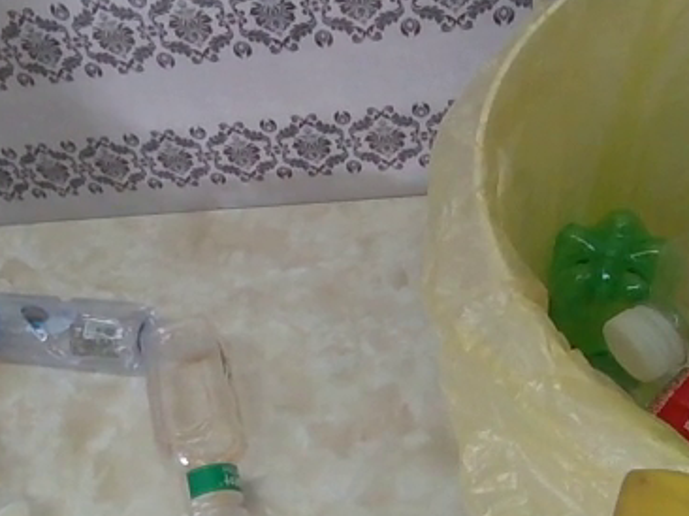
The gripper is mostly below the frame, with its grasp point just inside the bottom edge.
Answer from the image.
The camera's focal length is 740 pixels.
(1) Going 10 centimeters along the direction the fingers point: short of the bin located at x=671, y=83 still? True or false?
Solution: true
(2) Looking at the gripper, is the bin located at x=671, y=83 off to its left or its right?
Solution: right
